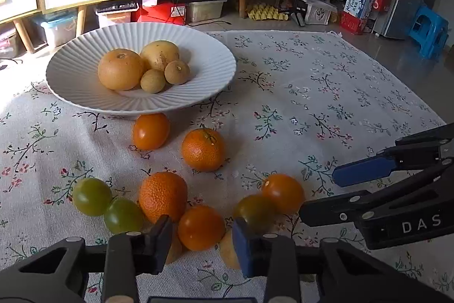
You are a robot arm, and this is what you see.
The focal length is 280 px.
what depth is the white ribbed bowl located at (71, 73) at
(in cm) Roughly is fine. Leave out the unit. 27
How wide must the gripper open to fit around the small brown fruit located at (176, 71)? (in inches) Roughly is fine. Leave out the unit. 1
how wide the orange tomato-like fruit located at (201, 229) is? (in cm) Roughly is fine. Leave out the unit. 3
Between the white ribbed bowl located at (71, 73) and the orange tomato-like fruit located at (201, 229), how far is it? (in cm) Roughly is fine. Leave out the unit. 22
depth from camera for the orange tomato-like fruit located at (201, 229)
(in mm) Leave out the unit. 167
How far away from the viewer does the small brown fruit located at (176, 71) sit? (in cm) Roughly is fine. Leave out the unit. 28
